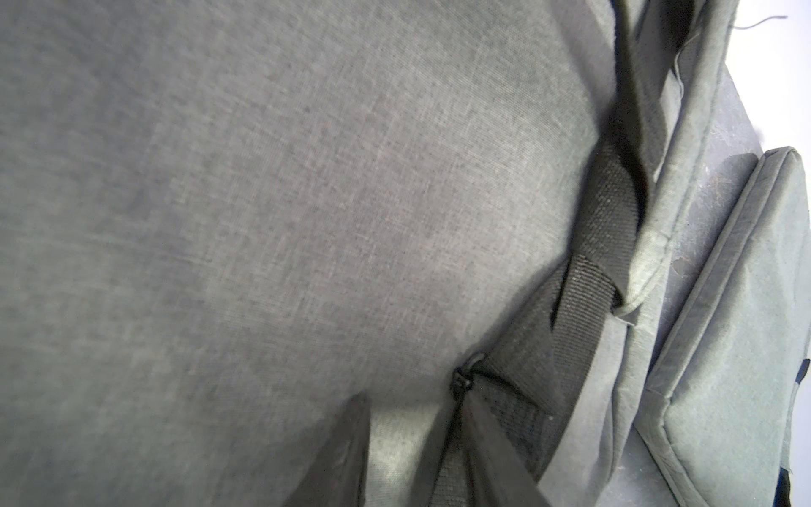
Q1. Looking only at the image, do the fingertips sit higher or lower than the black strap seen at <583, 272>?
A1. lower

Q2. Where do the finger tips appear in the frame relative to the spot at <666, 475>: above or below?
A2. above

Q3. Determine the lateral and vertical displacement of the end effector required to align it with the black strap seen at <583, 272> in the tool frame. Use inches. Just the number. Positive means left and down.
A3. [-2.9, -1.1]

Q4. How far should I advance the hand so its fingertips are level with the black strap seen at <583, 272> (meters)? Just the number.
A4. 0.039

